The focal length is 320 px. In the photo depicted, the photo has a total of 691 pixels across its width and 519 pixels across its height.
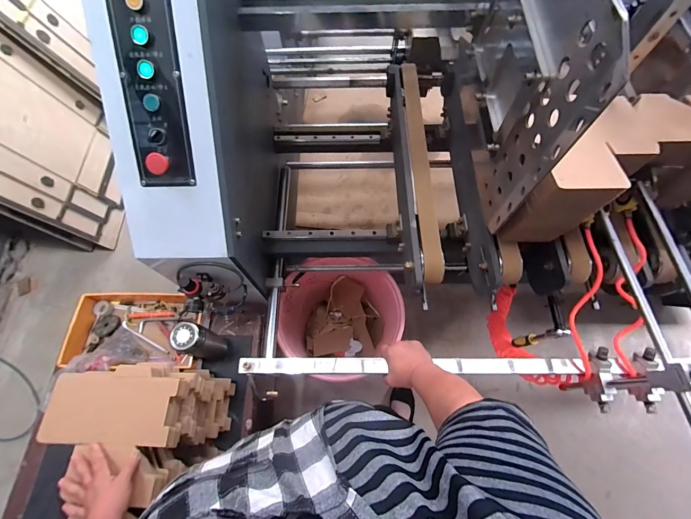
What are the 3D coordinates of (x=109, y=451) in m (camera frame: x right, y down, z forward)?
(-0.420, 0.341, 0.572)

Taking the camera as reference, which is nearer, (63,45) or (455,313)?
(455,313)

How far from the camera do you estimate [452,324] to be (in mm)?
1385

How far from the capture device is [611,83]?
0.37m

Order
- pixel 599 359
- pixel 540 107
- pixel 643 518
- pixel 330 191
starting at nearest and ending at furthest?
pixel 540 107, pixel 599 359, pixel 643 518, pixel 330 191

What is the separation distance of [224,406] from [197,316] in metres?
0.29

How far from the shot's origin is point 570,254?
28.44 inches

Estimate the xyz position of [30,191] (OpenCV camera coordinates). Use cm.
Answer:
(-168.1, -36.4, 171.3)

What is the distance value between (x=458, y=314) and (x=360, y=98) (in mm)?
1376

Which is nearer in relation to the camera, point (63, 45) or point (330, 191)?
point (330, 191)

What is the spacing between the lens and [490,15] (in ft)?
2.24

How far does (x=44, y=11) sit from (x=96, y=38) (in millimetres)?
1994

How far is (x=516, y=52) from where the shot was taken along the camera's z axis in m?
0.59

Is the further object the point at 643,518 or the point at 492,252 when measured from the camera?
the point at 643,518

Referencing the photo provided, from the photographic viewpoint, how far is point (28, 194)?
169.5 cm

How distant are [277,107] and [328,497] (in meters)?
1.18

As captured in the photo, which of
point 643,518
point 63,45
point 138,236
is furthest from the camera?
point 63,45

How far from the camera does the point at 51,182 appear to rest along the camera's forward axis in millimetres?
1793

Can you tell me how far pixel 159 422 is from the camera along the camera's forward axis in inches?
23.70

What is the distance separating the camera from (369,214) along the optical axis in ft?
5.48

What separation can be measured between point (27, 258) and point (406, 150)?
8.281 feet

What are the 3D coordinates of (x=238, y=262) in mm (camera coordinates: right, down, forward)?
(-255, 8, 765)

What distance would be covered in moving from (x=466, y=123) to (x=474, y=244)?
13.26 inches
